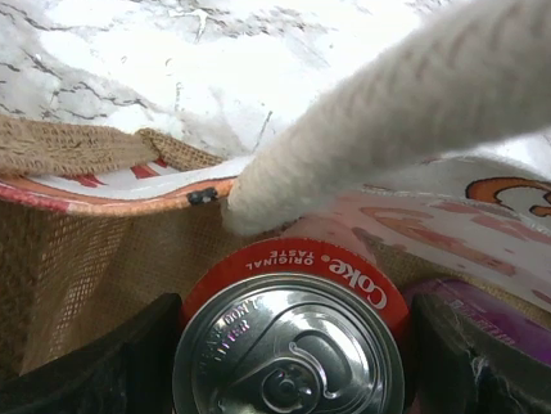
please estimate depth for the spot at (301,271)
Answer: 12 centimetres
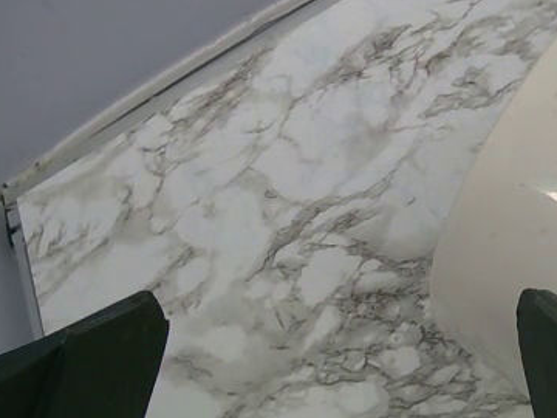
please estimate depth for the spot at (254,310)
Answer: 51 centimetres
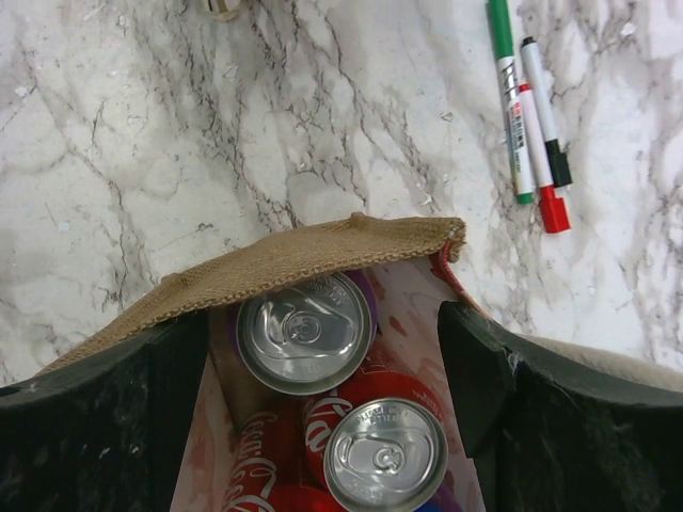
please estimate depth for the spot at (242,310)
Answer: 16 centimetres
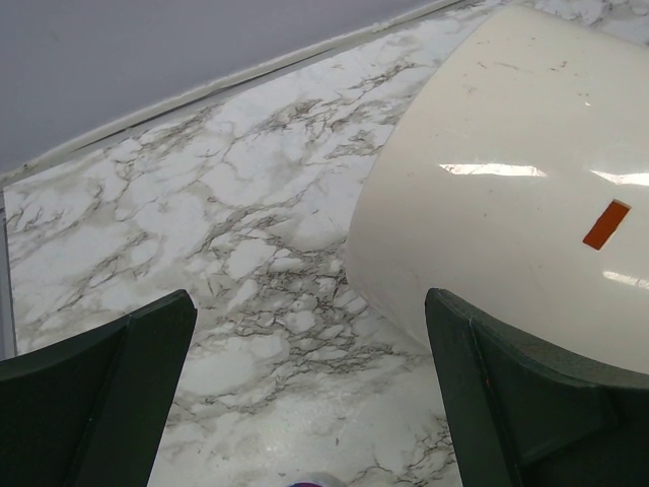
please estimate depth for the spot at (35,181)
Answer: 52 centimetres
